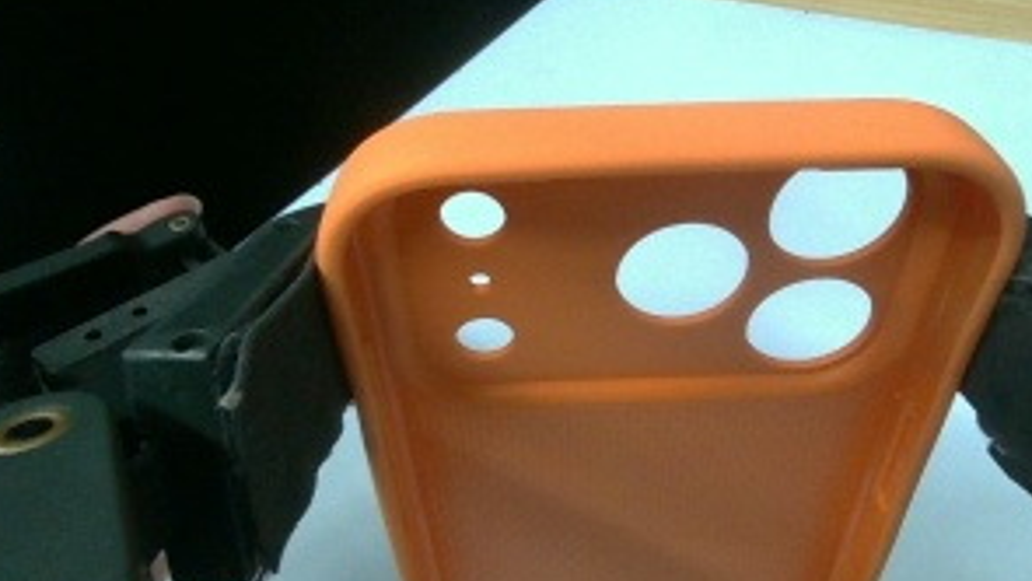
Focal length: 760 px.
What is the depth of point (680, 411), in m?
0.09
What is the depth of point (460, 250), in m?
0.09
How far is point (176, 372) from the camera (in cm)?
6.2
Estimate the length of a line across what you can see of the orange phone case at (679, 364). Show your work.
True span ≈ 6.9 cm
Endpoints: (348, 364), (963, 364)
Apparent span = 963 - 348 = 615 px
